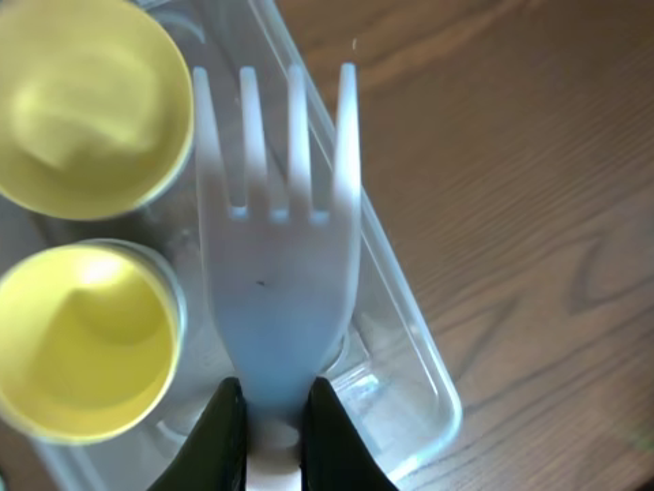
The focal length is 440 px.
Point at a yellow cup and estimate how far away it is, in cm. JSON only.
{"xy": [81, 318], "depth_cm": 23.9}
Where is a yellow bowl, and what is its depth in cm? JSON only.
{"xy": [71, 116], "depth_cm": 26.3}
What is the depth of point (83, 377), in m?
0.207
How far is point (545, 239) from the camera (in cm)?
33.4
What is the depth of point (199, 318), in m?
0.302
